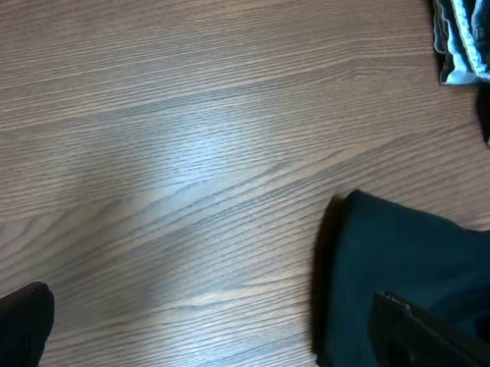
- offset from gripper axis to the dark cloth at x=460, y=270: 0.253 m right; 0.155 m down.
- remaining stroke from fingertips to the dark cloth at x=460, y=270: 0.193 m.
